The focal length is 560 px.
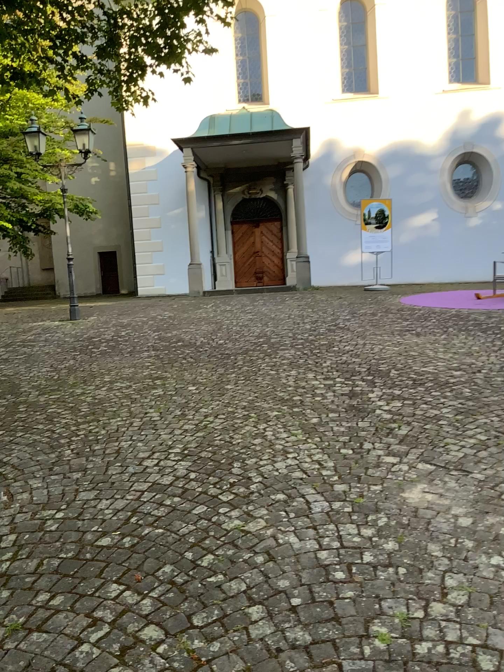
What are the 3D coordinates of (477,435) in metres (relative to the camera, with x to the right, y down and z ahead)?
(1.38, 0.65, 3.42)

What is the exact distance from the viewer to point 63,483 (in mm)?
3059

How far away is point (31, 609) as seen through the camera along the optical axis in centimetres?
202

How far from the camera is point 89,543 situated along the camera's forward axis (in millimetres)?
2428

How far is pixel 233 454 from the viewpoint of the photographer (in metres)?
3.36

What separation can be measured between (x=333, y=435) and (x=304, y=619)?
1785 millimetres

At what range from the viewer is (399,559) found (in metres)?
2.17

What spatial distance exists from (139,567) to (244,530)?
1.54 ft

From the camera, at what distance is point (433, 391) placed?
14.3 ft

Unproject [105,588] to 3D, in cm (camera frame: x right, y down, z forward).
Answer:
(-55, 97, 211)

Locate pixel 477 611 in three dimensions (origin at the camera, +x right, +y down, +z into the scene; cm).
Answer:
(75, 94, 186)

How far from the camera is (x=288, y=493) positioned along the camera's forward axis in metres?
2.79

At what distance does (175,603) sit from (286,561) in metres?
0.46

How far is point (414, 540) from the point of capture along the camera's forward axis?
7.54 feet

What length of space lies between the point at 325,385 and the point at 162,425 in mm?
1472

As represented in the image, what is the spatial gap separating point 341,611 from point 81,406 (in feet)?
10.4

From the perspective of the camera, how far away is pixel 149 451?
3.47 m
